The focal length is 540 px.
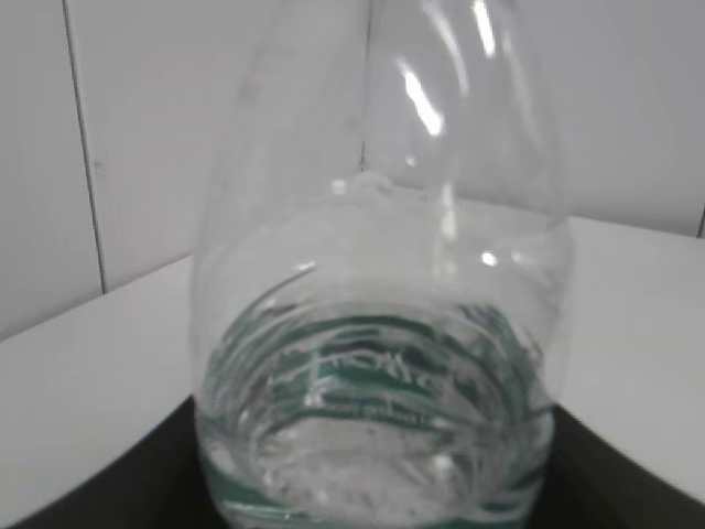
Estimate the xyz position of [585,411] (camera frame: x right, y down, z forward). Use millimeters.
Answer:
(125, 88, 292)

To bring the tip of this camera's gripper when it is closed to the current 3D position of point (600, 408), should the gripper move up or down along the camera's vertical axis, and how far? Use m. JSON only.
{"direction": "down", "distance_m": 0.052}

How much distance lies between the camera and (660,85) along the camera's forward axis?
53.7 cm

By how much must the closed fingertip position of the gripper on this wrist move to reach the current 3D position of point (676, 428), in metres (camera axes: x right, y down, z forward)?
(0.165, 0.058, 0.162)

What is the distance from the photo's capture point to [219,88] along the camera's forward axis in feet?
1.48

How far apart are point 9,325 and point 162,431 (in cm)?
31.6

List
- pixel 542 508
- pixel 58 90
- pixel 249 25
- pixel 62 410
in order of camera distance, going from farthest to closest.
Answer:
pixel 249 25
pixel 58 90
pixel 62 410
pixel 542 508

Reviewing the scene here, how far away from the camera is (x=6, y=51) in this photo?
302 millimetres

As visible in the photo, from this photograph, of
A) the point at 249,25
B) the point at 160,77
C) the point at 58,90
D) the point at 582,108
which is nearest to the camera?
the point at 58,90

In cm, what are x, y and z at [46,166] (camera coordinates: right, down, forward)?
(-18.9, -4.9, 33.8)

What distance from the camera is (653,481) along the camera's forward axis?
76mm

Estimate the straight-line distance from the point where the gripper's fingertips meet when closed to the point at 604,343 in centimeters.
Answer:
28.6

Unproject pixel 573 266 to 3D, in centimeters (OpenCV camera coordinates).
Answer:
(18.9, 1.7, 46.6)

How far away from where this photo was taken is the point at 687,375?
0.33 m

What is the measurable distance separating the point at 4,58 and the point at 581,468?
34.6 cm

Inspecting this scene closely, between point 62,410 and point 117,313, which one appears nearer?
point 62,410

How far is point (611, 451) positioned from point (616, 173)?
0.57 m

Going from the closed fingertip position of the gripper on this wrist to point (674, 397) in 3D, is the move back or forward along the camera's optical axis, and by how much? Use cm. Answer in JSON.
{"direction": "forward", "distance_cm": 18.6}

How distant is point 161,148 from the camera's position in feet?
1.35

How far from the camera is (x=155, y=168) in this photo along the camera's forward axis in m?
0.41

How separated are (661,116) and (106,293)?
0.54 meters

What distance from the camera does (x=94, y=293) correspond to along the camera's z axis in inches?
15.50

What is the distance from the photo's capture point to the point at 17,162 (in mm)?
323

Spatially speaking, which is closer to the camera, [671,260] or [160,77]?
[160,77]

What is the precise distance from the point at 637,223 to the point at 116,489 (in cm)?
62.1

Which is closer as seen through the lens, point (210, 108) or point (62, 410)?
point (62, 410)

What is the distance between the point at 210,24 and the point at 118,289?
216mm
